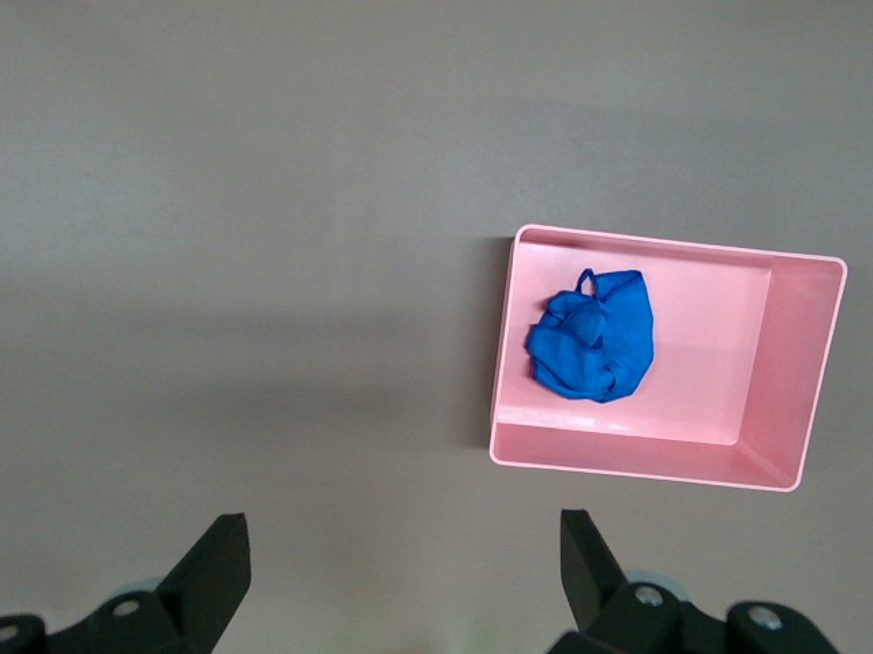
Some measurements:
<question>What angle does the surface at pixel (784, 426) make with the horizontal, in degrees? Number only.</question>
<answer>83</answer>
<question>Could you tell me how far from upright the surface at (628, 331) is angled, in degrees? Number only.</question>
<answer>74</answer>
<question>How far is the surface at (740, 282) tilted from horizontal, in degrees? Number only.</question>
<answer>1</answer>
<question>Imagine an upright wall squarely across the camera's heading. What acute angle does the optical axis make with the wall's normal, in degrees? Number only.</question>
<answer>81</answer>
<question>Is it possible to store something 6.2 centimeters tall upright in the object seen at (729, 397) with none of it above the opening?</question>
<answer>Yes.</answer>
